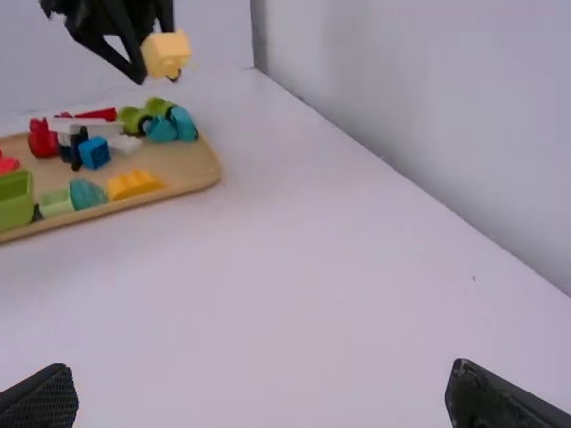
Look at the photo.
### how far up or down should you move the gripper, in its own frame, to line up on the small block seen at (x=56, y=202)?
Move the gripper 7.0cm down.

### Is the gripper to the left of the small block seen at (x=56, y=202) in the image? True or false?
False.

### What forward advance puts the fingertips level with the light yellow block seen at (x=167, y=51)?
26.3cm forward.

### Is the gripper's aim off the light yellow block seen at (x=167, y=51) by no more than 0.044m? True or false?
False.

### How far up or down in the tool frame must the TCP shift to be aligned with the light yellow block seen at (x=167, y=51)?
The gripper should go 7.5cm up.

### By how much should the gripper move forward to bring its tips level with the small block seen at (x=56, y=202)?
The small block seen at (x=56, y=202) is 31.7cm ahead.

